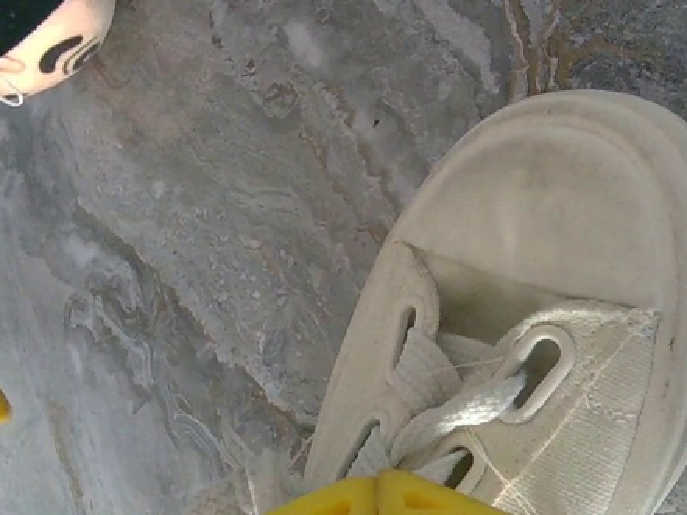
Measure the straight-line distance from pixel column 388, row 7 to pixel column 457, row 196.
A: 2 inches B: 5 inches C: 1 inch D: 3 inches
B
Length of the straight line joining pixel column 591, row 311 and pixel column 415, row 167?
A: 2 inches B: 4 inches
B
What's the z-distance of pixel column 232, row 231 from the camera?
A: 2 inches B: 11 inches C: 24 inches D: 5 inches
B
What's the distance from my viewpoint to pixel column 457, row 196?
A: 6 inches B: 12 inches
A
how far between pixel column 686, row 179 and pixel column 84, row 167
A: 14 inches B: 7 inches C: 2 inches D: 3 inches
A
